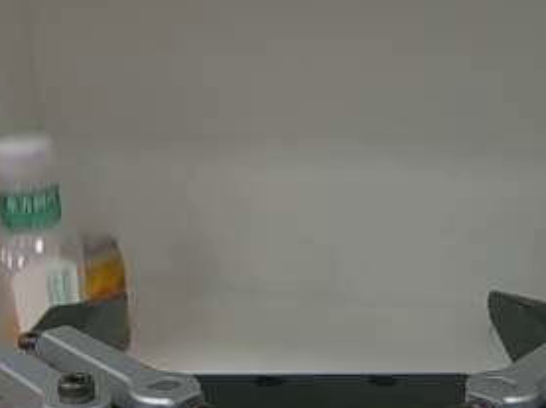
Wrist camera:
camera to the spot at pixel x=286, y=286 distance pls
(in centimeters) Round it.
74 cm
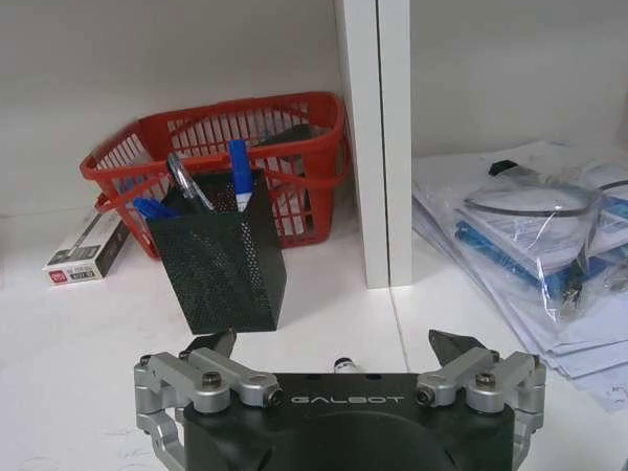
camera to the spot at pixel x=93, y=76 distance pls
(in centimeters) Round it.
48 cm
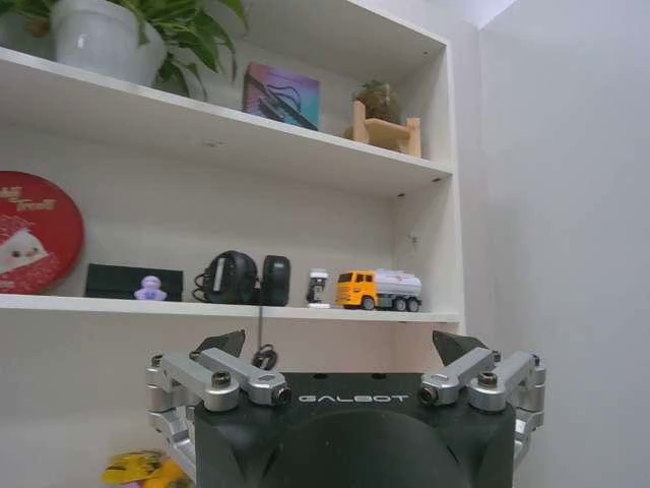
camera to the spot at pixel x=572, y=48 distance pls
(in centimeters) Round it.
113 cm
